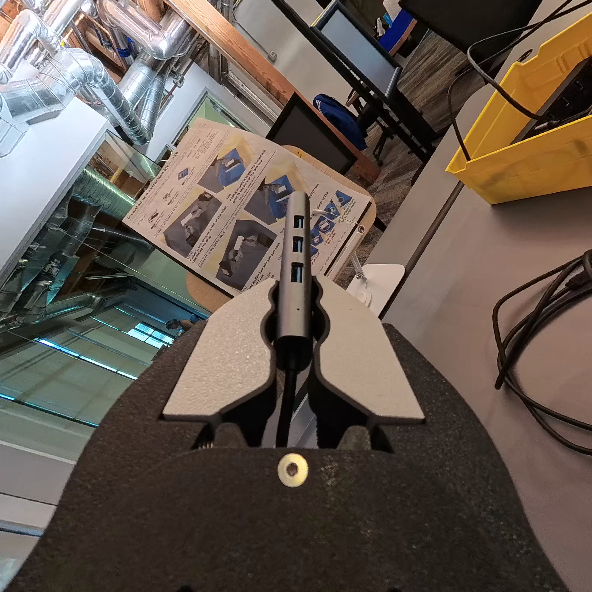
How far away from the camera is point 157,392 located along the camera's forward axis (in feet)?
0.22

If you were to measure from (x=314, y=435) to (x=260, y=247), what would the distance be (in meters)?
0.36

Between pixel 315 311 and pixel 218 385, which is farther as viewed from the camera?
pixel 315 311

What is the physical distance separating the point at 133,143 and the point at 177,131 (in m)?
0.67

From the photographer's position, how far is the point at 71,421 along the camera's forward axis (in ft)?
10.75

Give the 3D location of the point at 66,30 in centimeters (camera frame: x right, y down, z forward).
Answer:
(-214.4, -248.8, 232.3)

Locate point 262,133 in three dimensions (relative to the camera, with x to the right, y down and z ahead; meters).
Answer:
(-0.513, -2.510, 3.847)

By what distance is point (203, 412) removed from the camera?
64 mm

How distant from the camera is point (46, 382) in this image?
359.8 cm

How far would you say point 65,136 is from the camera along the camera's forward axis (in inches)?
82.40

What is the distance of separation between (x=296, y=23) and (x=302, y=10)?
431.4 centimetres

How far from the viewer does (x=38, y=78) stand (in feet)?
6.05

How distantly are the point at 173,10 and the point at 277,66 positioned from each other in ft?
7.92

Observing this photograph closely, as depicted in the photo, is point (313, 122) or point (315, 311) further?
point (313, 122)

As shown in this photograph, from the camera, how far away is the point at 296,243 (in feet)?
0.42

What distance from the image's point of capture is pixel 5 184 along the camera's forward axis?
2018 millimetres

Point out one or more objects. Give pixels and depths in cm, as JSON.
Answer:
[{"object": "worktop", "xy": [480, 288], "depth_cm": 34.8}, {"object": "slim grey hub", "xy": [295, 269], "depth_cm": 11.7}]

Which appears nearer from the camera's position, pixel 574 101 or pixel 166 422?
pixel 166 422
